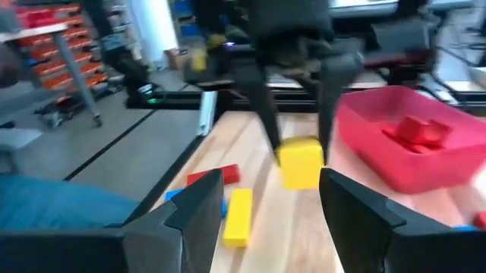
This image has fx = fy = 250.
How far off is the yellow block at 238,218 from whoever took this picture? around 0.277 metres
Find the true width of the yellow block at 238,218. around 0.027 metres
